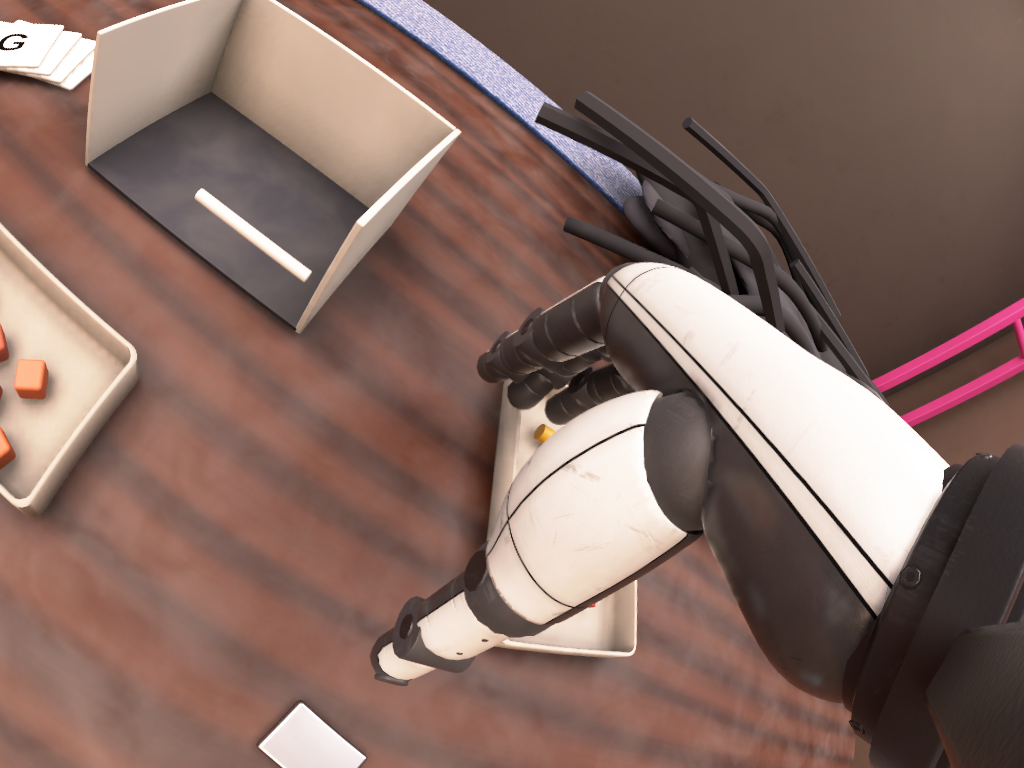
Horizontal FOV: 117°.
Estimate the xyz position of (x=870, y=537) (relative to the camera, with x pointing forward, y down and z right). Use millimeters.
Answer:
(62, 24, 55)

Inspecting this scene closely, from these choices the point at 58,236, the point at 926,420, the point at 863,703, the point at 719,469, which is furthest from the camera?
the point at 926,420

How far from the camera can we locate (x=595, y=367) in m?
0.42

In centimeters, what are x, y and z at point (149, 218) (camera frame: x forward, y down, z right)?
(22.8, -9.6, -21.1)

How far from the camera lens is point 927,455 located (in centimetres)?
6.8

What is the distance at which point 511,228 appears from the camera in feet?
1.43

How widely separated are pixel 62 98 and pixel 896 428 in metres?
0.45

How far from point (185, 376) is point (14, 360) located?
94mm

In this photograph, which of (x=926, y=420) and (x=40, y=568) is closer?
(x=40, y=568)

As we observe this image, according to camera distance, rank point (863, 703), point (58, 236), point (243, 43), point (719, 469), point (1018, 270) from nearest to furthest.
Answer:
point (863, 703) → point (719, 469) → point (58, 236) → point (243, 43) → point (1018, 270)

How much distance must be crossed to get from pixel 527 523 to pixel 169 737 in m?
0.19

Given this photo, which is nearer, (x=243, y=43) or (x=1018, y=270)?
(x=243, y=43)

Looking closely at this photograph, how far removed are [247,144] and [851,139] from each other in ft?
5.49

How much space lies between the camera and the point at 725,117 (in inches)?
51.73

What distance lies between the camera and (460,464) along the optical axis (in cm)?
29.9

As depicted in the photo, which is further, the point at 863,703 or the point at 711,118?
the point at 711,118

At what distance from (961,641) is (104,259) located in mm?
334

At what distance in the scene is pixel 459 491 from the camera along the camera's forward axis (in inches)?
11.41

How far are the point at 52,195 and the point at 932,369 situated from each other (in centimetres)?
258.2

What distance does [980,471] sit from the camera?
0.06 meters

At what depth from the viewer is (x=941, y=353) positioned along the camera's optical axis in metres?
1.34

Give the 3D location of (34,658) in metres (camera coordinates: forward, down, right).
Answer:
(0.116, 0.113, -0.196)

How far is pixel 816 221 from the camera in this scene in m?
1.45
